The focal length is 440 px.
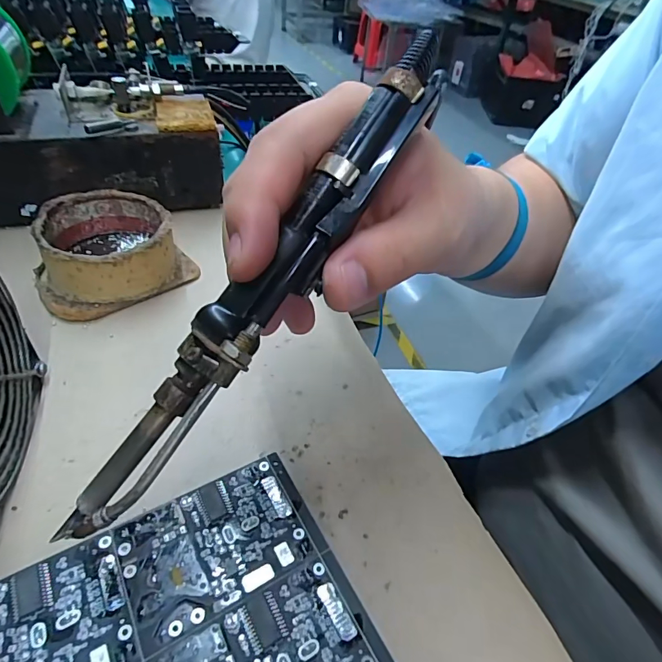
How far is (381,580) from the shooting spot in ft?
0.61

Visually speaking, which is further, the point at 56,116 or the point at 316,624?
the point at 56,116

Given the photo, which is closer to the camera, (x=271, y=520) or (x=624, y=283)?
(x=271, y=520)

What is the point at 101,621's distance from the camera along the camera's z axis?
144 mm

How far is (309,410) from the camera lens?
248 millimetres

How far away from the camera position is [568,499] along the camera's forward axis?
0.25 metres

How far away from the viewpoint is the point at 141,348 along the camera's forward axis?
0.27m

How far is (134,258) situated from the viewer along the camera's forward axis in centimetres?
27.9

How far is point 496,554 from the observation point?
0.673ft

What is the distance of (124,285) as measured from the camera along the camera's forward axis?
286 mm

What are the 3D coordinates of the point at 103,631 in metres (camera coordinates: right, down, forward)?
(-0.073, 0.097, 0.142)

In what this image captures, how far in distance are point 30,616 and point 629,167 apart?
318 millimetres

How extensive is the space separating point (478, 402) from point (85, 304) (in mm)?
357

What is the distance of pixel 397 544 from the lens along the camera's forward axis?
198mm

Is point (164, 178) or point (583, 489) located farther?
point (164, 178)

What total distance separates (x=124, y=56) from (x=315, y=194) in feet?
1.47

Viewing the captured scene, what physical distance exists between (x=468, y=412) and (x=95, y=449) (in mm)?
332

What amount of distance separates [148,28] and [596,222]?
0.49 metres

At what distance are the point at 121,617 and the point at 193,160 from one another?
1.042 ft

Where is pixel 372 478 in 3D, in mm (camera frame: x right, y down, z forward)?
(21, 74, 221)

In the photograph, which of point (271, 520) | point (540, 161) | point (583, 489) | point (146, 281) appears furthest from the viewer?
point (540, 161)

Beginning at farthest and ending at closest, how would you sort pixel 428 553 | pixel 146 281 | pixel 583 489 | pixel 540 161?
pixel 540 161
pixel 146 281
pixel 583 489
pixel 428 553

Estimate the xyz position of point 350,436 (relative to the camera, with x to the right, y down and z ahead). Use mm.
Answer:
(11, 57, 237)
